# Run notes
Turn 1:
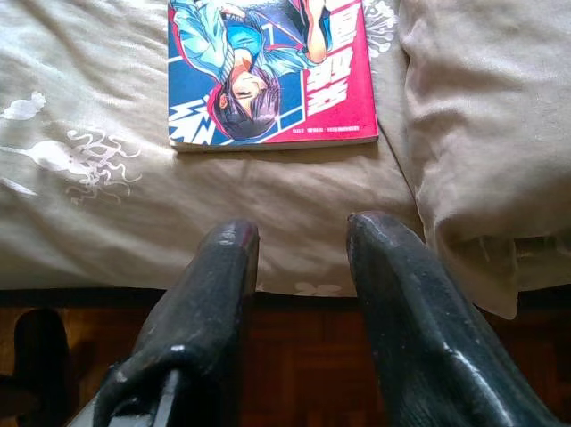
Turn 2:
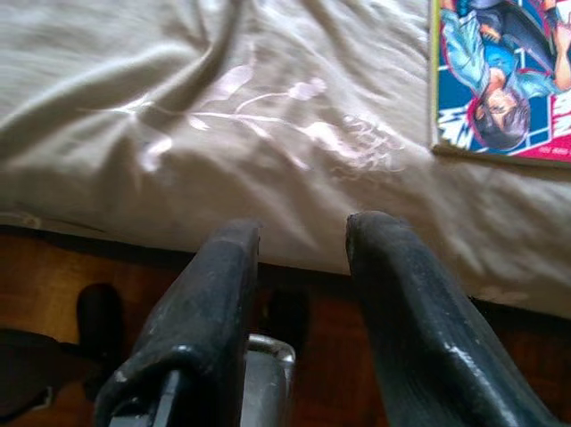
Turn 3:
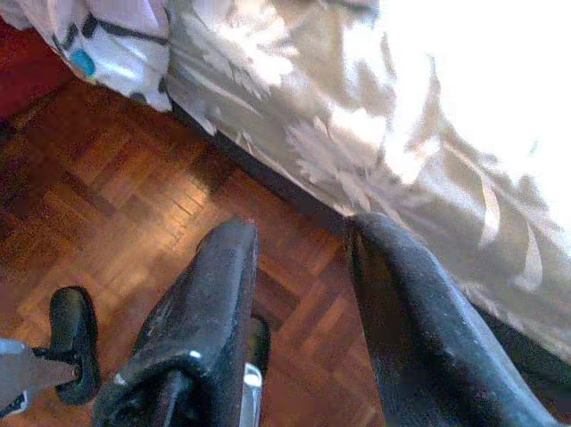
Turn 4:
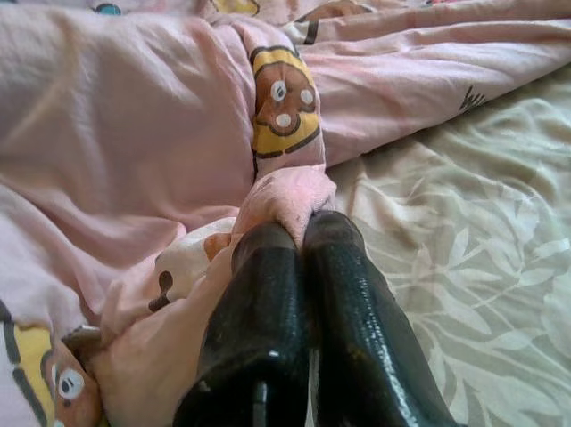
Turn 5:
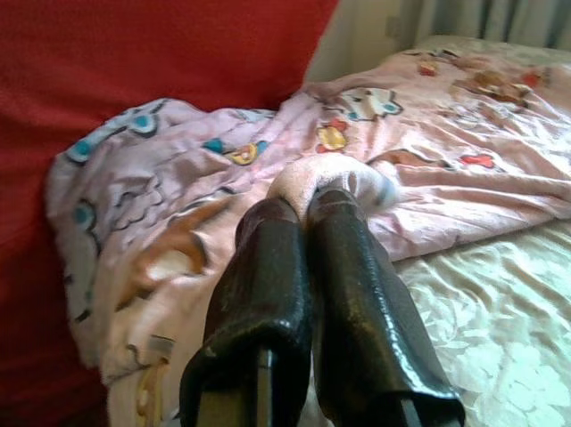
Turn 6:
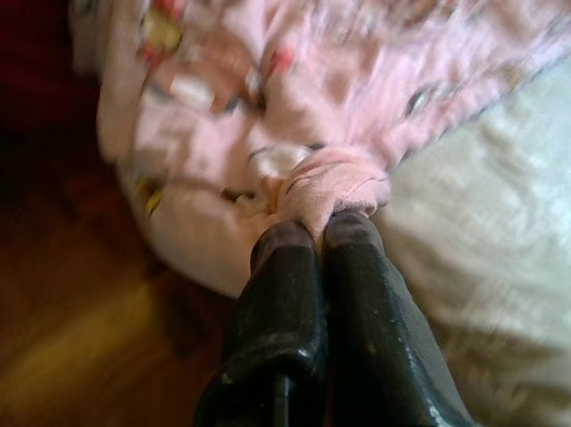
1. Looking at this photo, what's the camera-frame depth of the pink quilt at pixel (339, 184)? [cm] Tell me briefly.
The depth is 9.5 cm.
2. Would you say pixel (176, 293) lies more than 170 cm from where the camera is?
No.
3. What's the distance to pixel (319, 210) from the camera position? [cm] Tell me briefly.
Its depth is about 8.4 cm.
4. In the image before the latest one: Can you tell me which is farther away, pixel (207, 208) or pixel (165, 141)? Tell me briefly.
It would be pixel (165, 141).
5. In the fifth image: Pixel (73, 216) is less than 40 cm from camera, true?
No.
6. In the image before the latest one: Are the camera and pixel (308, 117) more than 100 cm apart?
No.
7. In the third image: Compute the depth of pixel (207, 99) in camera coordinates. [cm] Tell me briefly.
Around 41.3 cm.
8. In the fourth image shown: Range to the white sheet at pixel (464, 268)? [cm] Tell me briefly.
Maybe 22.3 cm.
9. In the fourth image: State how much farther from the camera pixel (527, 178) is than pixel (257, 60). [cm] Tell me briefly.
Pixel (527, 178) is farther by 4.6 cm.
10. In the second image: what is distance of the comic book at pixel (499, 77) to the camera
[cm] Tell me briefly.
Somewhere near 28.4 cm.
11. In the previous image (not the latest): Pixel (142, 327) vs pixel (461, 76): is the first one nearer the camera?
Yes.
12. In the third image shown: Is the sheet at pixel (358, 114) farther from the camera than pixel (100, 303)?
No.
